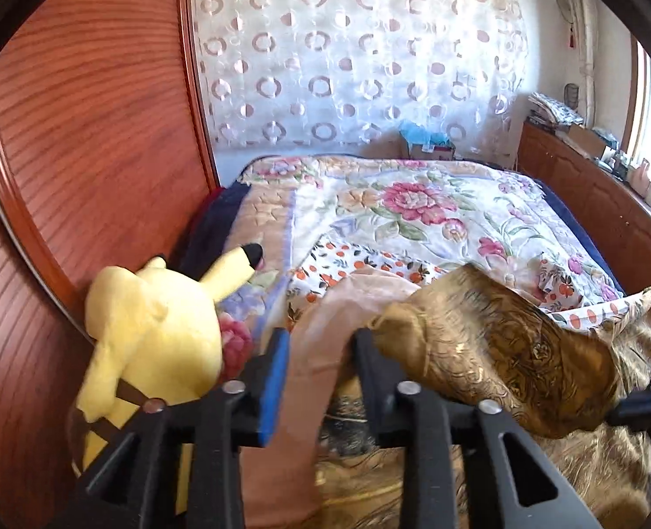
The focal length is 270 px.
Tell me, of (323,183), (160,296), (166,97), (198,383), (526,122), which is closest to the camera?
(160,296)

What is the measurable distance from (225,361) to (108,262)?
29.4cm

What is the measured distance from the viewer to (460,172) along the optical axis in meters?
1.01

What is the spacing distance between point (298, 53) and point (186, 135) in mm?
1069

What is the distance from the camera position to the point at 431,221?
29.87 inches

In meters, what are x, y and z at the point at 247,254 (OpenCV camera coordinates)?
(-0.139, -0.018, 0.468)

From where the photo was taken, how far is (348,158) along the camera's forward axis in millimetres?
1073

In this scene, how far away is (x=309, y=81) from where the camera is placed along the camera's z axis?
1.37 m

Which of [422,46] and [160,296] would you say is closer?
[160,296]

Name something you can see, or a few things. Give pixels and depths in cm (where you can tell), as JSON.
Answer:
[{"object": "floral quilt", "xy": [416, 203], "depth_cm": 83.1}, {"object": "yellow plush toy", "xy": [153, 336], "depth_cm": 26.3}, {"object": "red wooden headboard", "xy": [86, 151]}, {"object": "wooden cabinet", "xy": [592, 203]}, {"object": "orange-dotted cloth", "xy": [364, 261], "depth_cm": 63.2}, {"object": "gold patterned garment", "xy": [495, 354]}]

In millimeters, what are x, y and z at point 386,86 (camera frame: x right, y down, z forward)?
(380, -1110, 1393)

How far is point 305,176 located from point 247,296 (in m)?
0.59

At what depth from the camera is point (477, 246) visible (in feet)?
2.21

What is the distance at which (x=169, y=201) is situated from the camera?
24.07 inches

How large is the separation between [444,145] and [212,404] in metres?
1.78

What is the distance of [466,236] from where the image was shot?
2.317 feet

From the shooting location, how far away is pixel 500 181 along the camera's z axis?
3.245ft

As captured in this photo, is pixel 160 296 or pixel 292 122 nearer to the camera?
pixel 160 296
